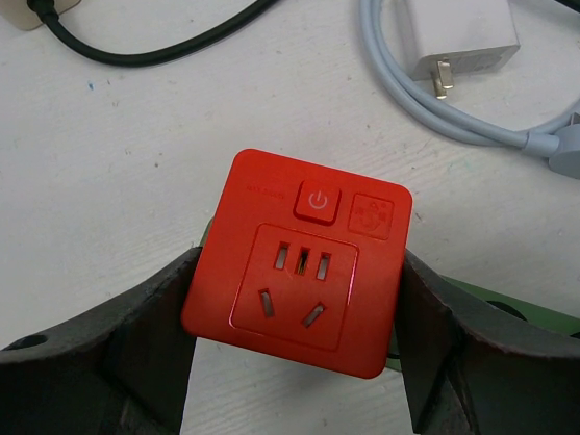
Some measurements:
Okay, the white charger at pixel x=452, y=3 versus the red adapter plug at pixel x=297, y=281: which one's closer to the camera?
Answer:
red adapter plug
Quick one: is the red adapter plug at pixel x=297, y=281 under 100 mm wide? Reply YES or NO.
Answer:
YES
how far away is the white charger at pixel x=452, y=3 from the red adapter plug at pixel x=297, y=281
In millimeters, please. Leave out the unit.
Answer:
174
